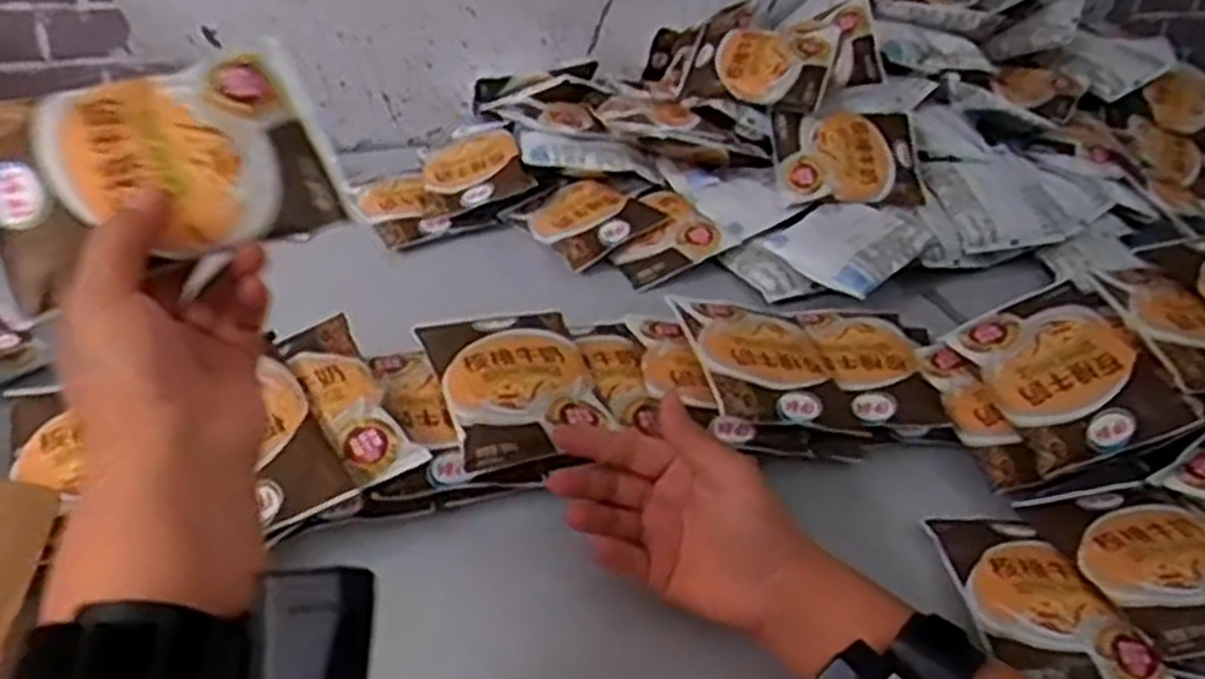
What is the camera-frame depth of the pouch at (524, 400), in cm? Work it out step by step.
Edge pixels: (490, 316), (545, 459)
True size parallel to the image plane ≈ 9.5 cm
Size in the image = √((545 - 490)² + (459 - 316)²) = 153 px
Focal length ≈ 990 px
Distance = focal length · true size / size in the image = 990 · 9.5 / 153 = 61.5 cm
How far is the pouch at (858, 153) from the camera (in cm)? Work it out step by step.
Edge pixels: (775, 155), (915, 160)
True size parallel to the image plane ≈ 12.3 cm
Size in the image = √((915 - 775)² + (160 - 155)²) = 140 px
Distance = focal length · true size / size in the image = 990 · 12.3 / 140 = 87.0 cm
